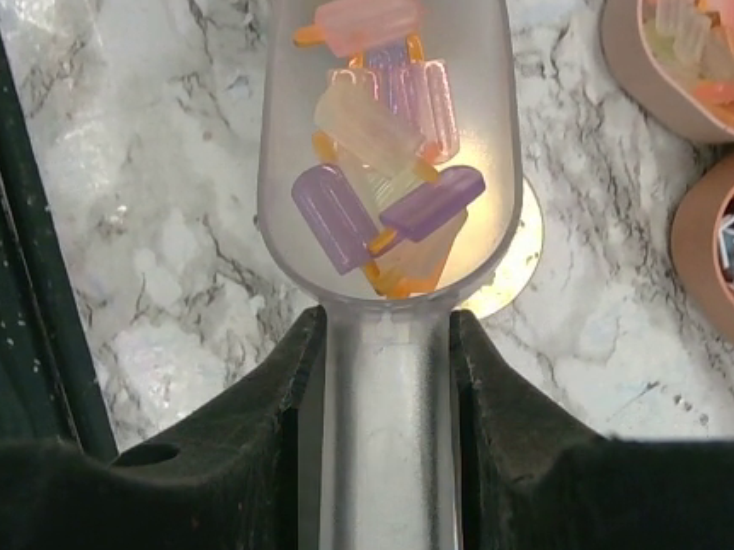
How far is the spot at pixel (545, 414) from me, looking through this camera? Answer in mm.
I'd say 87 millimeters.
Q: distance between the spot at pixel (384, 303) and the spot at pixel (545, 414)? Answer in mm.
Roughly 53 millimeters in a straight line.
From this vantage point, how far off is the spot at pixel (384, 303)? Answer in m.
Roughly 0.134 meters from the viewpoint.
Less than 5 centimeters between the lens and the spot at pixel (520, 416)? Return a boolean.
false
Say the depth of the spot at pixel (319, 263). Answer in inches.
I'd estimate 5.3 inches.
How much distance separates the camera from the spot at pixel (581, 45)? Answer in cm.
31.0 centimeters or so.
